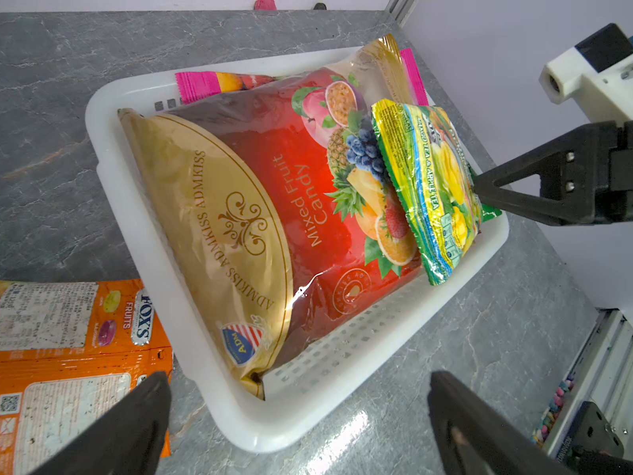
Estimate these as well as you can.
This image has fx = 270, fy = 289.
Work out how far the gripper fingertips are from the white basket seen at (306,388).
(A) 0.045 m
(B) 0.099 m
B
